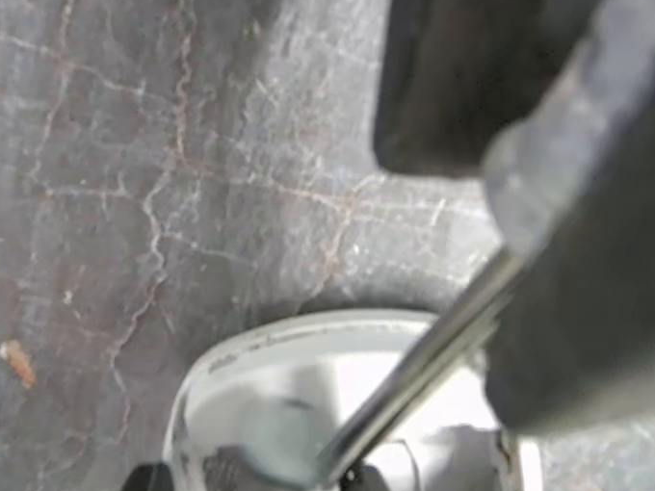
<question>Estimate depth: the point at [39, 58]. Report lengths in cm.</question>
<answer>9.2 cm</answer>
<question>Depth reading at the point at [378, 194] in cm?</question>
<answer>10.3 cm</answer>
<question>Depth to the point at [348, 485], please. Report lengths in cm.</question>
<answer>9.4 cm</answer>
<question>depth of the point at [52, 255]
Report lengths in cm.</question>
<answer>10.4 cm</answer>
